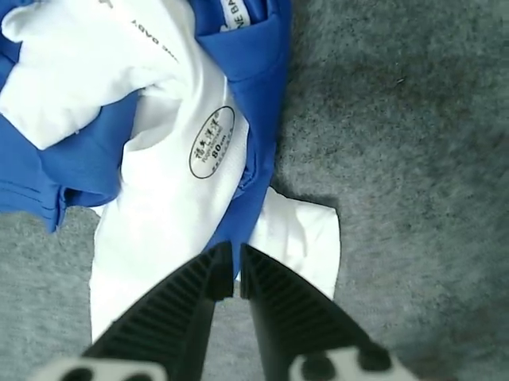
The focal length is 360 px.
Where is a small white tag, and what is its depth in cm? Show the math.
Location: (235, 12)
Opposite edges: (224, 15), (248, 15)
Size in pixels = 248 - 224 = 24 px
Real size ~ 1.0 cm
Distance = focal length * real size / size in pixels = 360 * 1.0 / 24 = 15.0 cm
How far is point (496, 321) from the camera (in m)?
0.23
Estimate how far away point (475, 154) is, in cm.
20.7
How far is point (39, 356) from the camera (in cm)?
27.0
